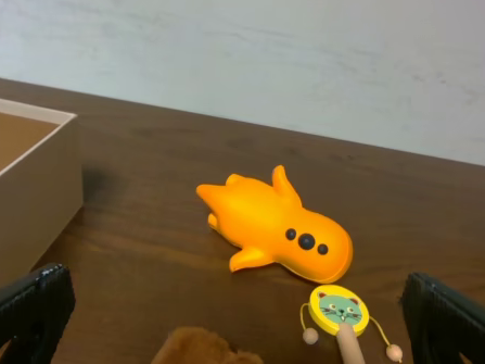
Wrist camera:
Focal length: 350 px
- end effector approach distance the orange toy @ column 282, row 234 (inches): 7
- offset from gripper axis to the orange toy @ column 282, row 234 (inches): right: 2, down: 4
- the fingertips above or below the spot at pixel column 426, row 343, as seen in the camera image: above
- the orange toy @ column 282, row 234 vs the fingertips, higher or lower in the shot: higher
